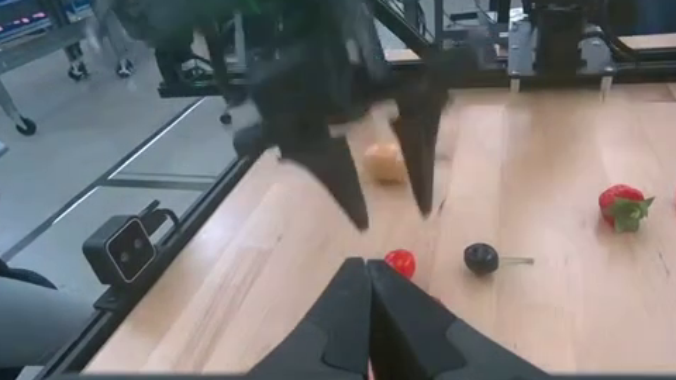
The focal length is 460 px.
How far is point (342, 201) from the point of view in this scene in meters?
0.324

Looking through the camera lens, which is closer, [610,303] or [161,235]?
[610,303]

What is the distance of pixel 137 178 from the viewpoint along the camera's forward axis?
9.258 ft

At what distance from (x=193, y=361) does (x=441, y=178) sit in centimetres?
29.5

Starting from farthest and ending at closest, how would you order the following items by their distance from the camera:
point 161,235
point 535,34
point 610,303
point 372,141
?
point 535,34 → point 372,141 → point 161,235 → point 610,303

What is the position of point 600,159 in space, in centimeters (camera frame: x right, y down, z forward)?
(26.2, -3.0, 45.9)

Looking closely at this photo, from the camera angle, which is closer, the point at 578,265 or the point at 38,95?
the point at 578,265

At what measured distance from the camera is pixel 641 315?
296mm

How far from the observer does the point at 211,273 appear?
1.303 ft

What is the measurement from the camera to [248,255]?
1.355 feet

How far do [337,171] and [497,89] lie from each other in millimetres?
418

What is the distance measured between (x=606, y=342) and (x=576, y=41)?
0.441 m

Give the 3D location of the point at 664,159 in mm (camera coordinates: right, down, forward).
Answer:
(314, -29, 442)

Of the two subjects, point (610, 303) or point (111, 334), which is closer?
point (610, 303)

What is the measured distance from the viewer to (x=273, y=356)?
0.195 ft

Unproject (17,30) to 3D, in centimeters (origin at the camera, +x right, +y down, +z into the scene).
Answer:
(-314.3, -156.7, 438.6)

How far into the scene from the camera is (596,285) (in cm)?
32.4

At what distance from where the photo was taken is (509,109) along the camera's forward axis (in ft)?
1.927

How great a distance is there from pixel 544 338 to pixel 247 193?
0.334 meters

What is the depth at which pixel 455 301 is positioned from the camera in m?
0.331

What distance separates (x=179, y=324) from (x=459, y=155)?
1.099ft

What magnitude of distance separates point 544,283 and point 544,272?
0.48 inches

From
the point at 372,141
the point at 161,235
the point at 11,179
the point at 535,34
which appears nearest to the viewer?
the point at 161,235
